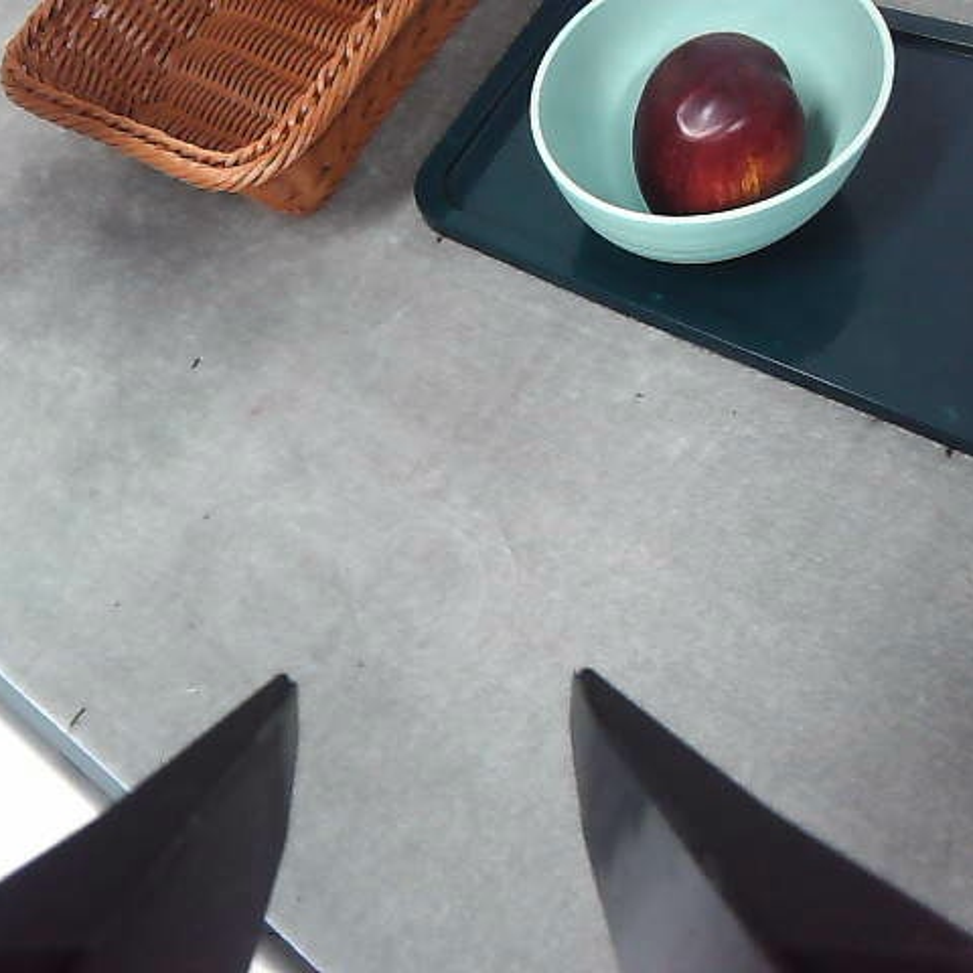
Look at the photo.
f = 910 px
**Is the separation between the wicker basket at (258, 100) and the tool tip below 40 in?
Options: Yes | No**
Yes

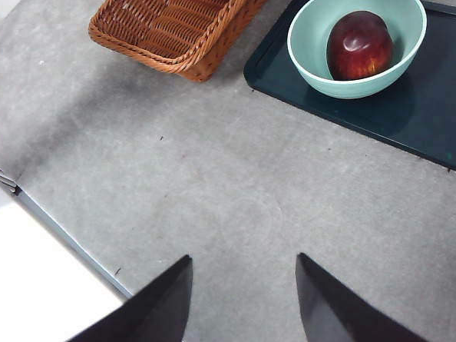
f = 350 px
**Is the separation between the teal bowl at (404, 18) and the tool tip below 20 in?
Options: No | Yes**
Yes

